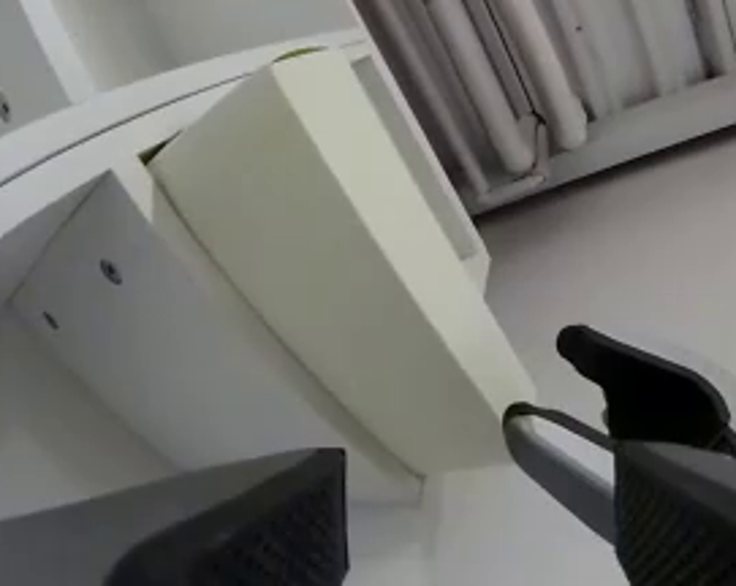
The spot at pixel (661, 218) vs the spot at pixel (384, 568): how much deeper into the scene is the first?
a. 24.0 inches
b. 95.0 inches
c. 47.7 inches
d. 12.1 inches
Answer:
a.
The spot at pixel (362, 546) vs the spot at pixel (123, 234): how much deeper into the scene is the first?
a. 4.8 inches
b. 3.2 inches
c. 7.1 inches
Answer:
b.
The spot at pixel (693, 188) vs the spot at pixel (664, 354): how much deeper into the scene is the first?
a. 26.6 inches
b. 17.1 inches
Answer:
a.
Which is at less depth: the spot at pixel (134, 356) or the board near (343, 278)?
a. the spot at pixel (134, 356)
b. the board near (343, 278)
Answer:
b.
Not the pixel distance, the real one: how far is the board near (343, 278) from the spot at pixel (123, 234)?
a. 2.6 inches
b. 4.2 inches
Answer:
b.
